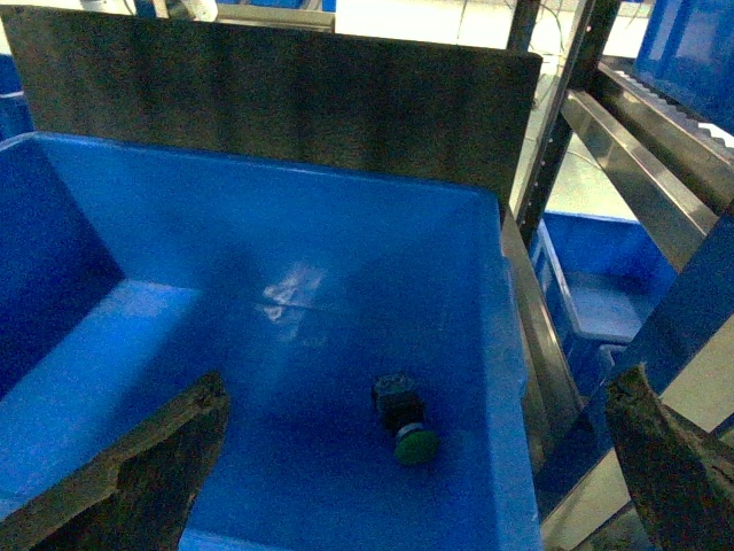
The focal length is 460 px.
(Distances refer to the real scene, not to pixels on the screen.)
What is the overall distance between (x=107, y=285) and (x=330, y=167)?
0.301 m

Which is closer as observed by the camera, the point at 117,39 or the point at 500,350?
the point at 500,350

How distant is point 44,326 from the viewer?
18.52 inches

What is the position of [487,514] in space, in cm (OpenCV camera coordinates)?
(4.7, 9.5, 18.8)

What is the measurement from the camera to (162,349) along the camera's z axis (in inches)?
18.03

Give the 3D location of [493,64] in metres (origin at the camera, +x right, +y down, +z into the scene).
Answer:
(0.095, -0.173, 0.363)

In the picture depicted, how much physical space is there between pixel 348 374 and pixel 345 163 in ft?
0.649

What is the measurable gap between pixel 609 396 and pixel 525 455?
11.0 centimetres

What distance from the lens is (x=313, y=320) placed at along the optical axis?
496mm

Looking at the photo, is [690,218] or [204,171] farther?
[204,171]

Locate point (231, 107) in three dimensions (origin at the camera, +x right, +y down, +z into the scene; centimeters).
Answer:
(-12.7, -15.9, 41.4)

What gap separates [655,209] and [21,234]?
0.596 metres

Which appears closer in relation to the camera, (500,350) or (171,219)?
(500,350)

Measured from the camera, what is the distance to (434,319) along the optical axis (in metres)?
0.483

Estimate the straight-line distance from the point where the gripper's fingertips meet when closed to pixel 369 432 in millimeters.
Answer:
308

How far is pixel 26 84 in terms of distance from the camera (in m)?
0.440

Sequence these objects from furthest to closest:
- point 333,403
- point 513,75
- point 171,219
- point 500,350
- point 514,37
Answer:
point 514,37, point 171,219, point 333,403, point 513,75, point 500,350

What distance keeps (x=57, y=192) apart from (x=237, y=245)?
7.48 inches

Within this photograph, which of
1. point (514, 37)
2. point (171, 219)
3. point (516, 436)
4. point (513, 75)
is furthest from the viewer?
point (514, 37)

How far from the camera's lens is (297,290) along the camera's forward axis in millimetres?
499

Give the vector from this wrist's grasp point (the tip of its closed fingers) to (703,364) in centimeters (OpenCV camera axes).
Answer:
(13.2, 1.1, 9.3)

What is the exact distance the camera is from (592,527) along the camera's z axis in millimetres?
293

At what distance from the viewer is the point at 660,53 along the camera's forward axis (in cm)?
73.9

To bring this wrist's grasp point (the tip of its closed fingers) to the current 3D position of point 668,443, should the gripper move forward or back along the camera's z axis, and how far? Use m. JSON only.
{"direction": "back", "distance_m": 0.022}

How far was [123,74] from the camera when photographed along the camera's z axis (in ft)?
1.367

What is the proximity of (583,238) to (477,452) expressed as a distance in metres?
1.087

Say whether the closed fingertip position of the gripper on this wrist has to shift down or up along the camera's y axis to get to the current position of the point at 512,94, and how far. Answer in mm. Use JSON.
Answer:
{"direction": "up", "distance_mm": 176}
